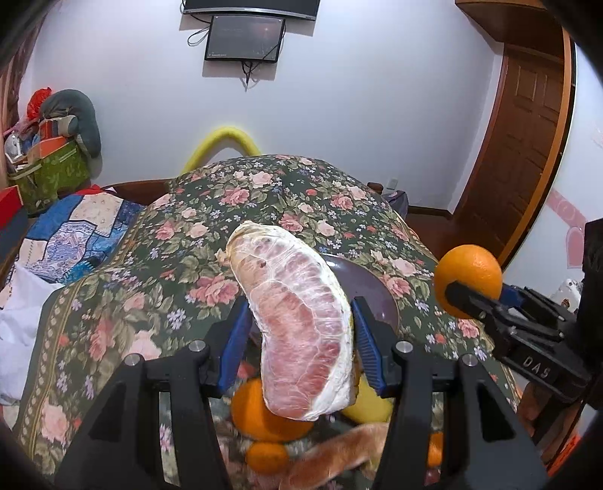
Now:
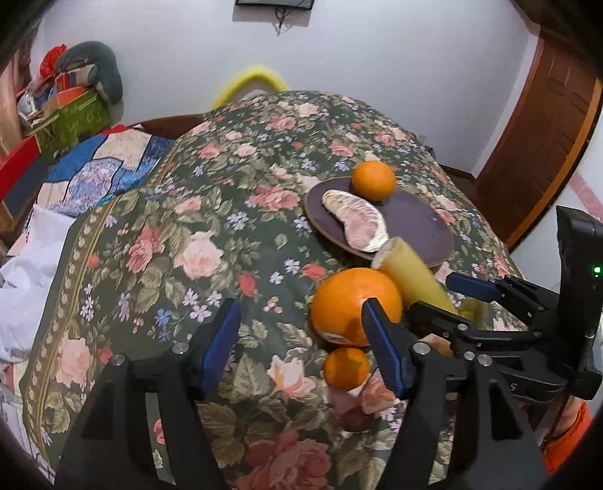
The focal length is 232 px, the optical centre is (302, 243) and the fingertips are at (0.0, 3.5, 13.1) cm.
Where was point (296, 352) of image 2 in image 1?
[223, 441]
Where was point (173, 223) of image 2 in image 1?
[121, 320]
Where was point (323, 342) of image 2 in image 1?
[246, 436]
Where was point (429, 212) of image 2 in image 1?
[376, 289]
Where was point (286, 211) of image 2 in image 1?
[222, 305]
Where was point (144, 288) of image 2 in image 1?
[102, 376]
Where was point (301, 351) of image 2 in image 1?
[227, 440]
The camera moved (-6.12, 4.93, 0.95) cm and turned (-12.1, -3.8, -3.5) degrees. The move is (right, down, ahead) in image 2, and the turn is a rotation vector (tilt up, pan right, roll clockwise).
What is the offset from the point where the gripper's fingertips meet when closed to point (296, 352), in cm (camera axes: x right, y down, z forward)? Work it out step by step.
In image 1: (223, 441)
Lens distortion: too large to triangulate
Estimated depth ≈ 15.7 cm
Right of the camera ≈ -0.4 cm
Down from the camera ≈ 8.0 cm
Offset = (right, down, depth) - fingertips = (-0.4, 8.0, 15.7) - (0.0, 3.5, 13.1) = (-0.4, 4.5, 2.6) cm
If I closed now, would that point be between the fingertips? no
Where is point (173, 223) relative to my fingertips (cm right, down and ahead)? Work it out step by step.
In image 1: (121, 320)
Lens distortion: too large to triangulate
Estimated depth ≈ 19.9 cm
Right of the camera ≈ -12.4 cm
Down from the camera ≈ -1.9 cm
Offset = (right, down, depth) - fingertips = (-12.4, -1.9, 19.9) - (0.0, 3.5, 13.1) = (-12.4, -5.4, 6.8) cm
If I closed now, would that point be between the fingertips? no
